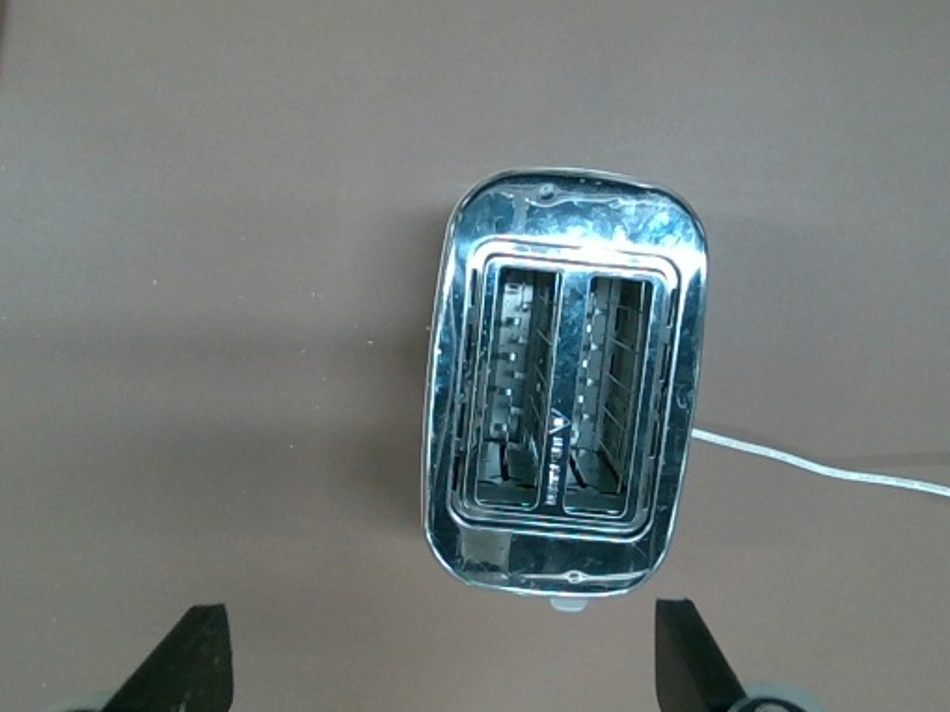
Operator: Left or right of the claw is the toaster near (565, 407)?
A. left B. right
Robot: B
